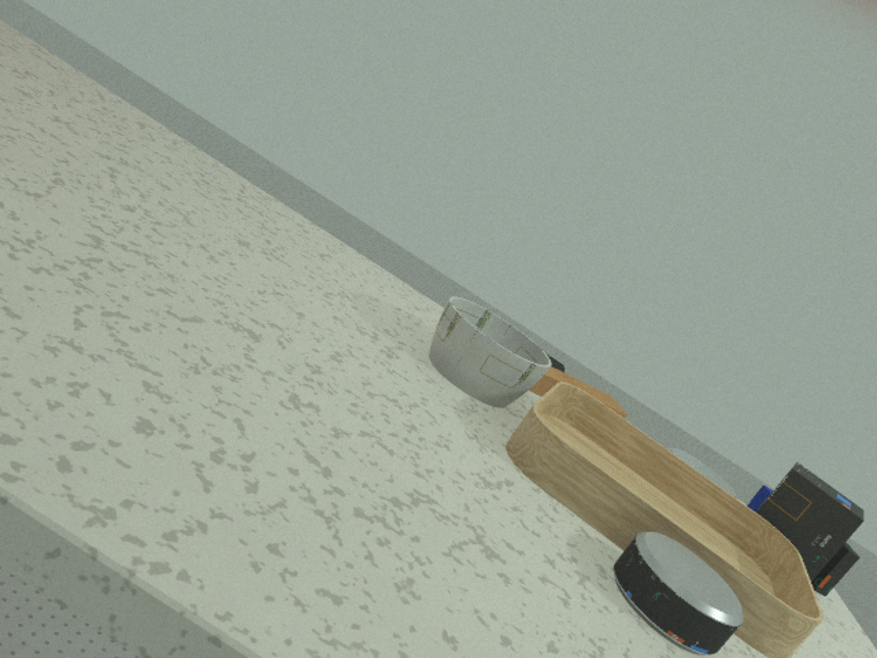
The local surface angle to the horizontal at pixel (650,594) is 90 deg.
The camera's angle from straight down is 76 deg.
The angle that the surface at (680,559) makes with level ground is 0 deg.
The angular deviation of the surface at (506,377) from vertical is 10 deg.
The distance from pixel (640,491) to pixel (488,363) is 0.199 meters.
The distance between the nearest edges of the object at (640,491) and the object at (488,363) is 0.014 meters.
